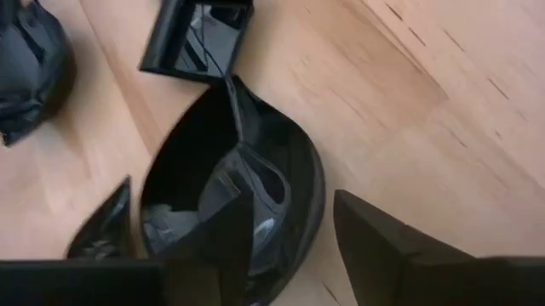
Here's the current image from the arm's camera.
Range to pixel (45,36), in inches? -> Around 7.3 in
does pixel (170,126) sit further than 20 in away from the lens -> No
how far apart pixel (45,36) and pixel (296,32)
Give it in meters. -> Around 0.170 m
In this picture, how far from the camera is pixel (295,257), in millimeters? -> Around 96 mm
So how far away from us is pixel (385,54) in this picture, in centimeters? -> Around 12.7 cm
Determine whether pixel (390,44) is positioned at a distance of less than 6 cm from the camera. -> No
